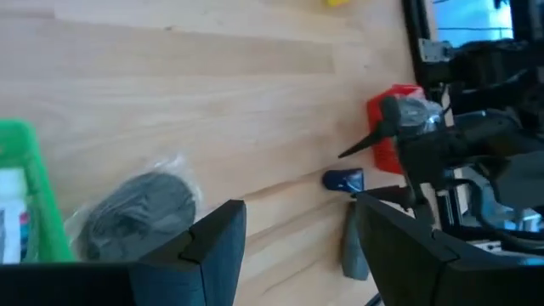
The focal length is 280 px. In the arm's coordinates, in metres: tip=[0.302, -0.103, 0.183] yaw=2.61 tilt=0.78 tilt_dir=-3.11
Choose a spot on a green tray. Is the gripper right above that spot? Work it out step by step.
Green tray: pixel (19, 148)
Spot straight below the gripper: (154, 182)
Offset right in the image: about -0.092 m
Offset up in the image: about 0.027 m
Image right, in the arm's axes = (cos(yaw), sin(yaw)) = (cos(2.61), sin(2.61)) = (-0.862, 0.507)
Image up, in the arm's axes = (-sin(yaw), cos(yaw)) = (-0.507, -0.862)
Move = offset right * image right + offset up * image up = -0.092 * (-0.862, 0.507) + 0.027 * (-0.507, -0.862) = (0.066, -0.070) m
Goal = tip + move = (0.302, -0.103) + (0.066, -0.070) = (0.368, -0.173) m
Length of the move = sqrt(0.066^2 + (-0.070)^2) = 0.096 m
Lined up (within 0.02 m)? 0.096 >= 0.02, so no
